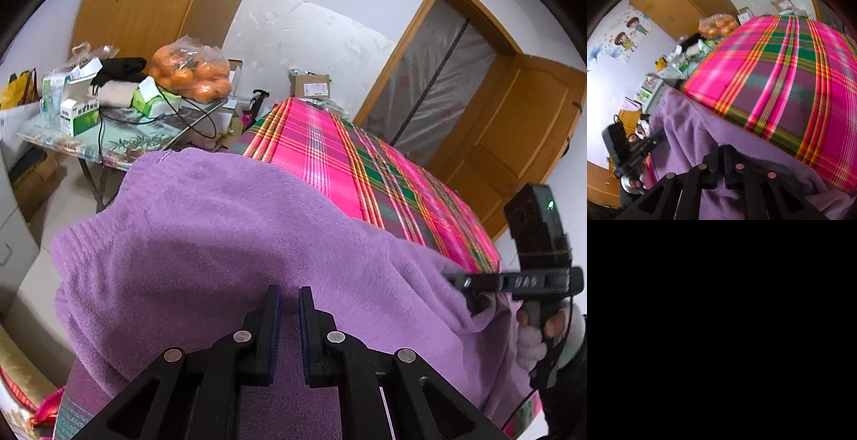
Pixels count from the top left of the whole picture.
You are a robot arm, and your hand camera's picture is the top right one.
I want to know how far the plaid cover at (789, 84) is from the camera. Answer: 12.0 cm
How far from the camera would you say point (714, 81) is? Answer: 20.7 cm
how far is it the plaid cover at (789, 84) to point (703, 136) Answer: 14.3 cm
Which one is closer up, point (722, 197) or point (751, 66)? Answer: point (722, 197)
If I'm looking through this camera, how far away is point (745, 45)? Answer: 21.1 cm
